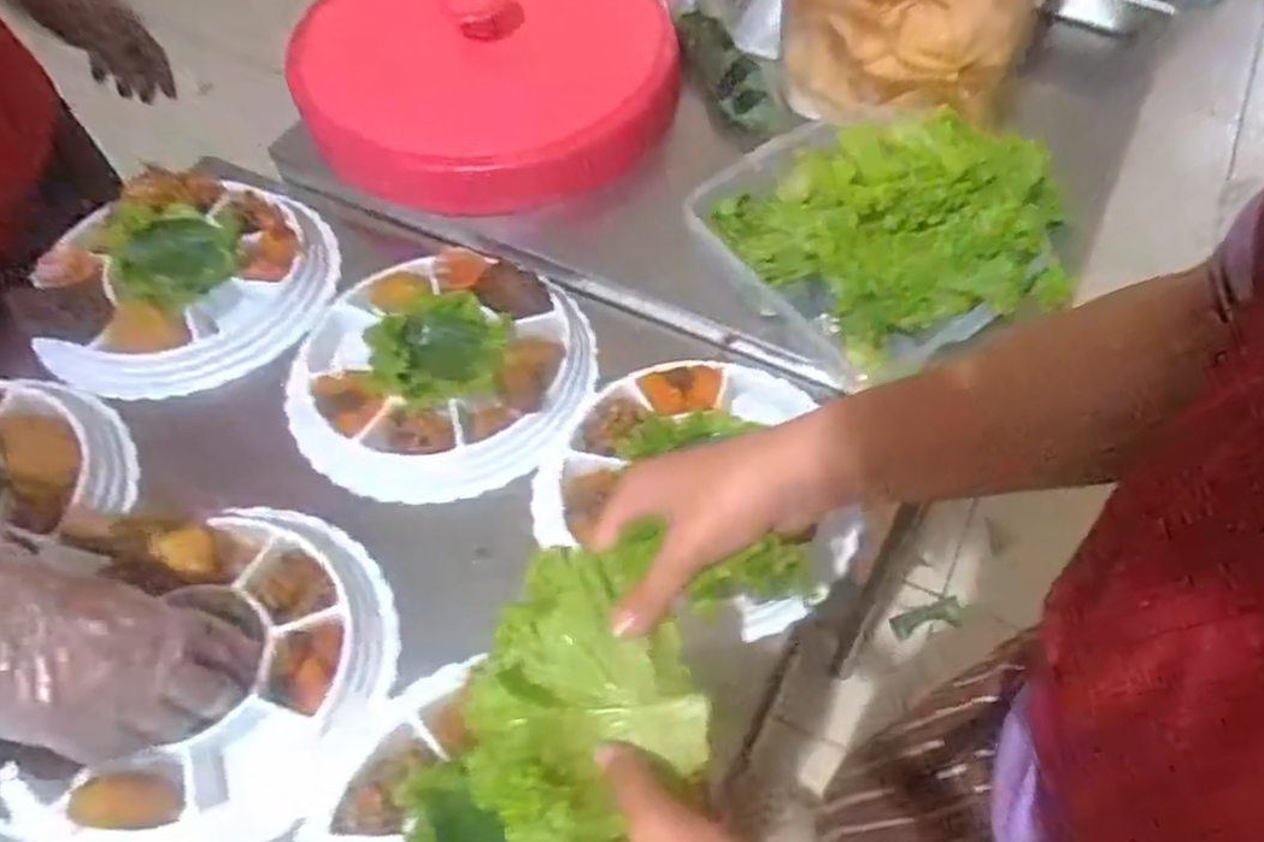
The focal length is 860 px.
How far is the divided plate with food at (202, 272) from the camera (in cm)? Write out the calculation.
Edges: (31, 282), (341, 282)
Actual size ~ 25.2 cm
Apparent size = 341 - 31 = 310 px
Distance from the camera = focal length * actual size / apparent size = 860 * 25.2 / 310 = 69.9 cm
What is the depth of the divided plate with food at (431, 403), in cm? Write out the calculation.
Edges: (285, 383), (597, 383)
Actual size ~ 23.9 cm
Apparent size = 597 - 285 = 312 px
Distance from the camera = focal length * actual size / apparent size = 860 * 23.9 / 312 = 65.9 cm
